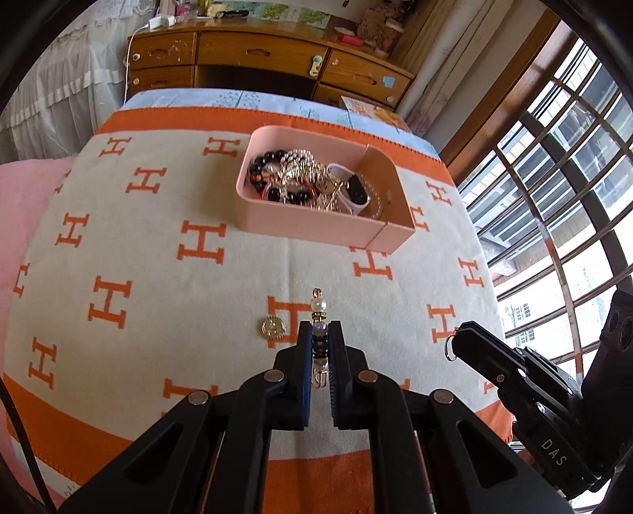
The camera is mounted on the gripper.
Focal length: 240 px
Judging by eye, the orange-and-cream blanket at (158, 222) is 8 in from the camera.
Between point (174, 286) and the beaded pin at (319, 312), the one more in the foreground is the beaded pin at (319, 312).
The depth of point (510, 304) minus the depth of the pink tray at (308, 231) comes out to 48 in.
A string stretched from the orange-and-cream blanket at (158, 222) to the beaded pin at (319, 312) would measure 8 in.
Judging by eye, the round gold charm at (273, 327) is 8 in from the camera.
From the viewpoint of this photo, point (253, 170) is 10 in away.
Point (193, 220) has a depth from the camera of 9 in.
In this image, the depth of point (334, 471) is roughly 6 in.
